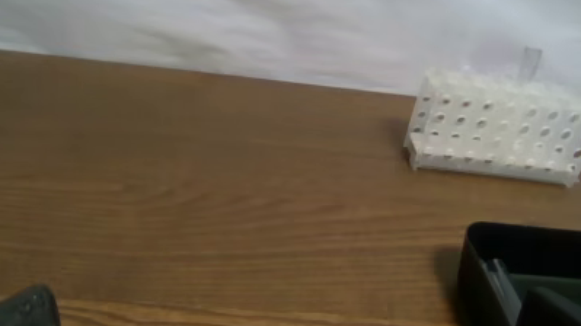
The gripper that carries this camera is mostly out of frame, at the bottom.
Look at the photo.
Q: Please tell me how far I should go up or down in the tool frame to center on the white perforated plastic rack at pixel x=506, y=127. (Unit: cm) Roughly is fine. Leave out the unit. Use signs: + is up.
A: -12
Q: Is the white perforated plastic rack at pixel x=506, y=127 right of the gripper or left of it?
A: right
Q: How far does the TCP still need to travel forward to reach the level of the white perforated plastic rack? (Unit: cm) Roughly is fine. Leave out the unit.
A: 36
